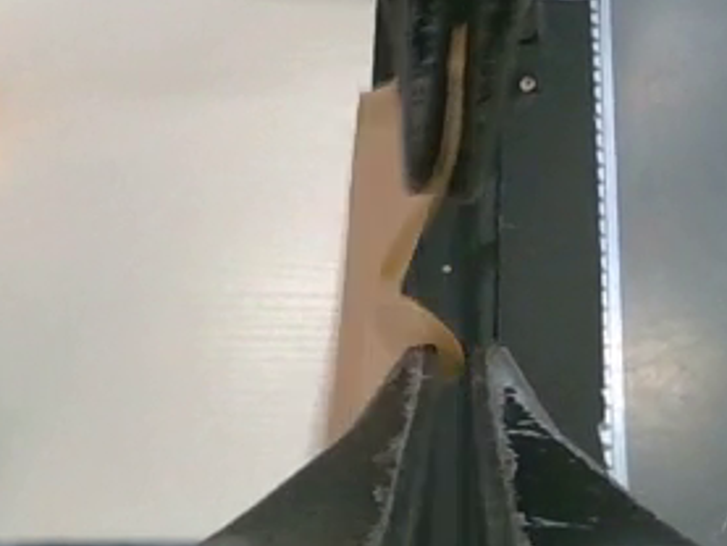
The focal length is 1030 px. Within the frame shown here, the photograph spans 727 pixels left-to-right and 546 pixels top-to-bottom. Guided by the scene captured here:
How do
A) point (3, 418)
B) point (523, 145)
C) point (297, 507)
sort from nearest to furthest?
1. point (297, 507)
2. point (3, 418)
3. point (523, 145)

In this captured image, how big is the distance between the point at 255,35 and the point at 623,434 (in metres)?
0.314

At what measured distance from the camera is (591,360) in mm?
543

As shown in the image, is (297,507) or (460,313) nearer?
(297,507)

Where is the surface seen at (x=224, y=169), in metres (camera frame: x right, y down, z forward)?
(-0.076, -0.058, 0.582)

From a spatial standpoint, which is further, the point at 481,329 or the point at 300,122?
the point at 300,122

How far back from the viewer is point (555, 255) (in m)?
0.565

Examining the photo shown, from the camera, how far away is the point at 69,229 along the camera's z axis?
564 mm

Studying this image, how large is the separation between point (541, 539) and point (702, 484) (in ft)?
1.566

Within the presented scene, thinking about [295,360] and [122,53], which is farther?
[122,53]

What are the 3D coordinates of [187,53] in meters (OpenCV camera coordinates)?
(-0.102, -0.129, 0.610)

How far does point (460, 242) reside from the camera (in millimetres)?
568

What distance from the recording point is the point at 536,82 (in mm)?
608

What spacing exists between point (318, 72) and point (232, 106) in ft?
0.181

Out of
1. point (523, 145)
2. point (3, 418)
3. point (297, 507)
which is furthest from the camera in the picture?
point (523, 145)

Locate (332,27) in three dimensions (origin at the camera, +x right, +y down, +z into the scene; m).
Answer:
(-0.018, -0.148, 0.621)

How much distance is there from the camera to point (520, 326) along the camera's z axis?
1.800 feet

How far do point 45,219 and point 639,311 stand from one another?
0.325 m

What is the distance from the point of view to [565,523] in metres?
0.084

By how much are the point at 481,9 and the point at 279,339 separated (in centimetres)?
42.0

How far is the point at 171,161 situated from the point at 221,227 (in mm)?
49

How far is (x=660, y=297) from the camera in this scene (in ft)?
1.839

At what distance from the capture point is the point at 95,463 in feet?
1.695
